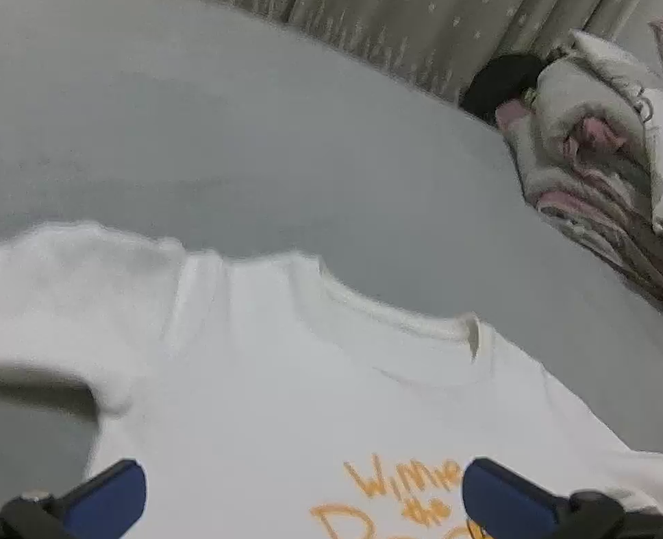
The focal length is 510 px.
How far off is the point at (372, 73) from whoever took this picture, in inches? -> About 49.6in.
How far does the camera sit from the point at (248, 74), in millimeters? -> 760mm.
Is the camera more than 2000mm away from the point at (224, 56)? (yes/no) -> no
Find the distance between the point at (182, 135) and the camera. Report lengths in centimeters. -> It's roughly 48.5cm from the lens.
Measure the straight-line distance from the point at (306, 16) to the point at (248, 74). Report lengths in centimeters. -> ~170.9cm
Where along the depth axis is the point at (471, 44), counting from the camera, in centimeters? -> Roughly 222.6cm.
